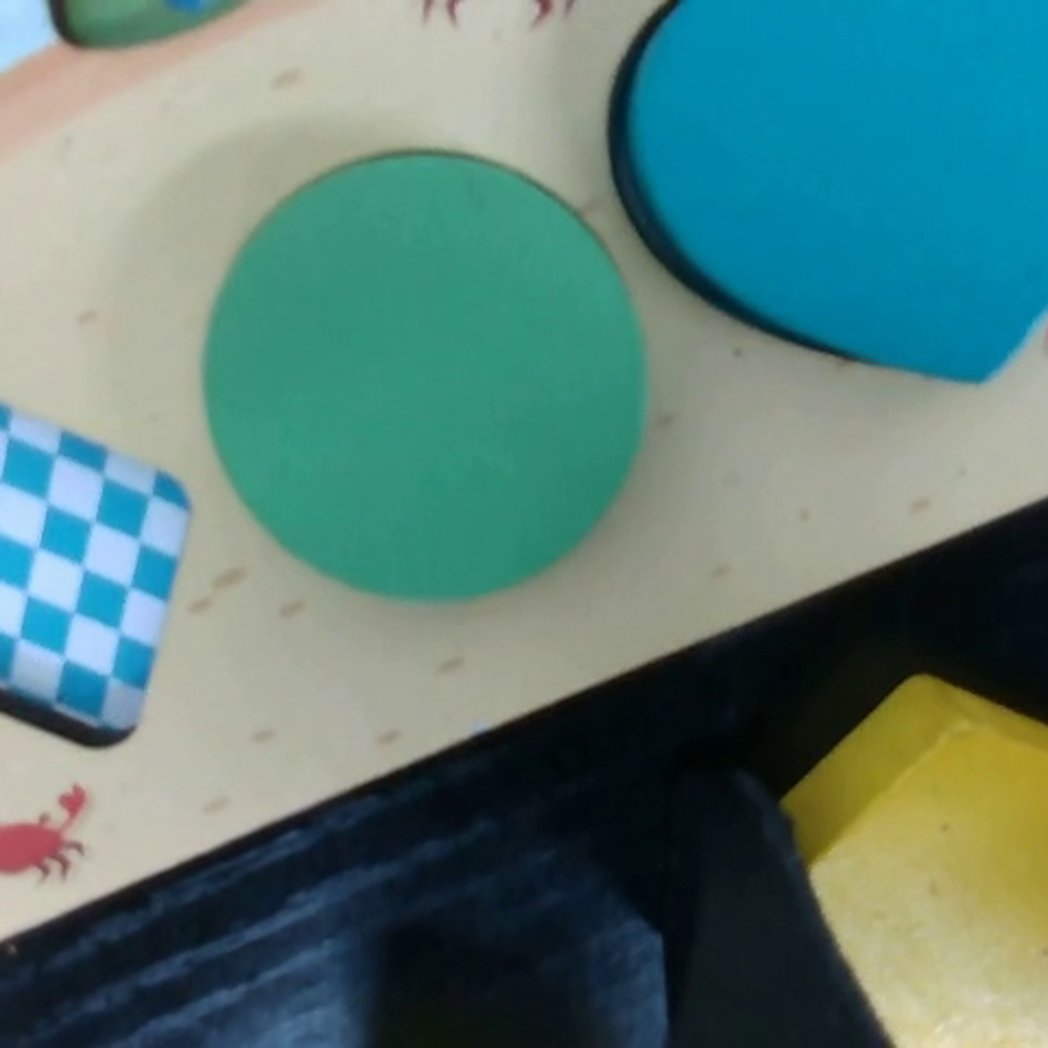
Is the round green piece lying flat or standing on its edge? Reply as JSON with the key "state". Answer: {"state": "lying flat"}
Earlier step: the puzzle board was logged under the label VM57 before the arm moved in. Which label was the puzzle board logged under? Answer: Label VM57
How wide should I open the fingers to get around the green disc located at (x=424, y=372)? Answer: Around 0.033 metres
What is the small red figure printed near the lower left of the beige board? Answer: It is a picture of a crab.
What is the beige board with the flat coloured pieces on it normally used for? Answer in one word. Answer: Play
